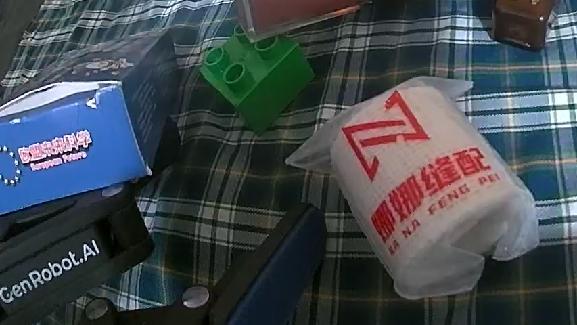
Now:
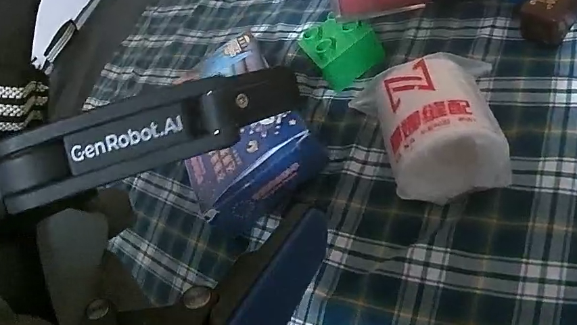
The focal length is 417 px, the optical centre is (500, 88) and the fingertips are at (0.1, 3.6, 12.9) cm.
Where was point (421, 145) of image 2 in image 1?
[430, 229]
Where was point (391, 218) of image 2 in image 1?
[380, 309]
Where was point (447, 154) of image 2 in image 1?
[466, 232]
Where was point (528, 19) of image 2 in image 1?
[505, 18]
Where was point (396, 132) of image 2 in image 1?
[382, 209]
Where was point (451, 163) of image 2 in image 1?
[471, 242]
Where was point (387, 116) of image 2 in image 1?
[357, 182]
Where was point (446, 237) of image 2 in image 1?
out of view
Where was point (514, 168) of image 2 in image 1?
[537, 221]
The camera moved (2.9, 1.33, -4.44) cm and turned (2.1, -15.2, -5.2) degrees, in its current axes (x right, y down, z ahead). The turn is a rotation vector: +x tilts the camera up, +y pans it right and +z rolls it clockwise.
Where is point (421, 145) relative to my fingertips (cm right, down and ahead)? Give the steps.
Match in image 1: (430, 229)
Lens distortion: small
Corrected for the turn = (430, 229) rotated by (-2.1, 15.2, 5.2) degrees = (528, 242)
Shift in x = 528 - 421 = 107 px
Pixels from centre = 528 - 500 = 28 px
Depth = (focal length · move right - pixels from centre · move ahead) / shift = (417 · 2.9 - 28 · (-4.44)) / 107 = (1209.3 - (-124.32)) / 107 = 1333.62 / 107 = 12.5 cm
Right of the camera = (x - centre x) · depth / focal length = (421 - 500) · 12.5 / 417 = -2.4 cm
Down from the camera = (y - centre y) · depth / focal length = (145 - 88) · 12.5 / 417 = 1.7 cm
Offset = (right, down, depth) - fingertips = (-2.4, 1.7, 12.5) - (0.1, 3.6, 12.9) = (-2.5, -1.9, -0.4) cm
Between the fingers? no
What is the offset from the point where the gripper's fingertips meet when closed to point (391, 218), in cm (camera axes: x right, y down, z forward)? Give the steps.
Match in image 1: (380, 309)
Lens distortion: too large to triangulate
Estimated depth ≈ 14.5 cm
Right of the camera ≈ -4.0 cm
Down from the camera ≈ 4.8 cm
Offset = (right, down, depth) - fingertips = (-4.0, 4.8, 14.5) - (0.1, 3.6, 12.9) = (-4.1, 1.2, 1.6) cm
Between the fingers? maybe
